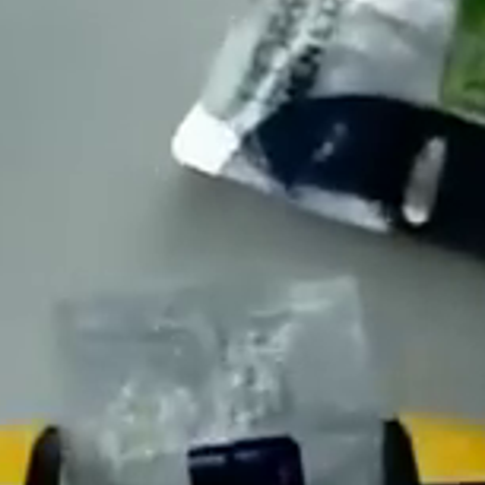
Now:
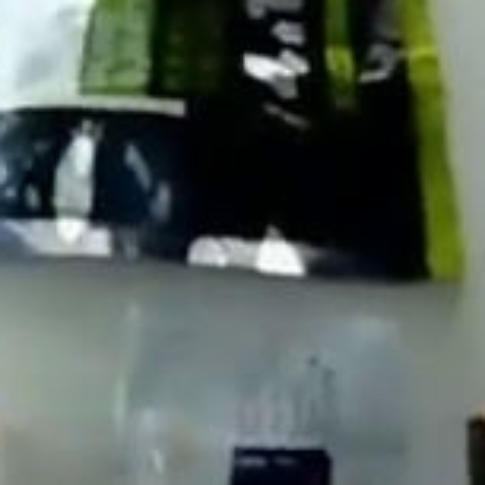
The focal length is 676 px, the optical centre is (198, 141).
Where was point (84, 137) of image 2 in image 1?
[438, 139]
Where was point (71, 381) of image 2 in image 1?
[387, 348]
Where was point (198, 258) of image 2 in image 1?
out of view
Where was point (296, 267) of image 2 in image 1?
out of view
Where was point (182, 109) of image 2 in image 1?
out of view
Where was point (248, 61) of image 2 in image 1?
out of view
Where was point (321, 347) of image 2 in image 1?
out of view
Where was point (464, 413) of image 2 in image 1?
out of view
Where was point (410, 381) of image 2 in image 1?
out of view
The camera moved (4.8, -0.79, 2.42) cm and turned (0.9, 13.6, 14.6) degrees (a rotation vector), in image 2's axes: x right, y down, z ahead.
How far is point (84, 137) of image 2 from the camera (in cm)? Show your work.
Match in image 1: (438, 139)
Lens distortion: too large to triangulate
Depth ≈ 16.3 cm
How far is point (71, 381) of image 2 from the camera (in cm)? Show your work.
Match in image 1: (387, 348)
Lens distortion: too large to triangulate
Depth ≈ 13.9 cm
